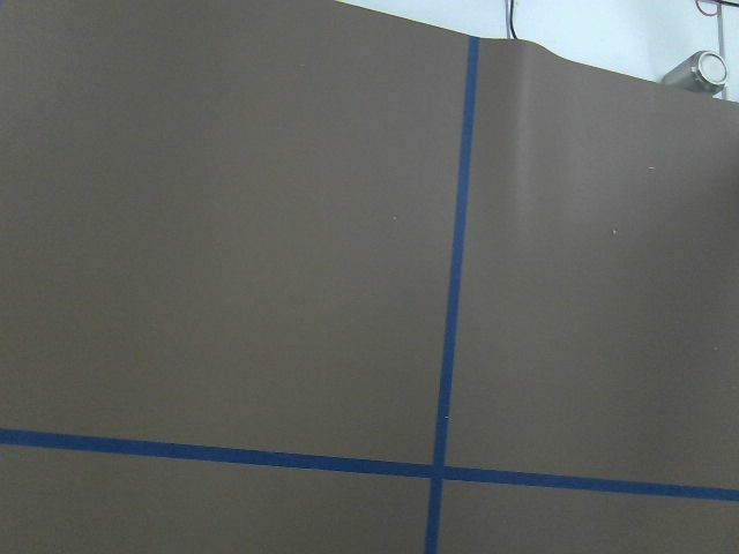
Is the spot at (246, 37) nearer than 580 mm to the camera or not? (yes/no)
Yes
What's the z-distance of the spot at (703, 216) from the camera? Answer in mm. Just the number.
529
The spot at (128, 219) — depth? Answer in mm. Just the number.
405
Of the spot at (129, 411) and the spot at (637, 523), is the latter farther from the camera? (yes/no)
Yes
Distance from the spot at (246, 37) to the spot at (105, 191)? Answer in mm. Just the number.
174
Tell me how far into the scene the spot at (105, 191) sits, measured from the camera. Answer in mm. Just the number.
405
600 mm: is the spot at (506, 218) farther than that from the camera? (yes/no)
No
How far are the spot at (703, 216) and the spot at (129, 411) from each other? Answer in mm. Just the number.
545
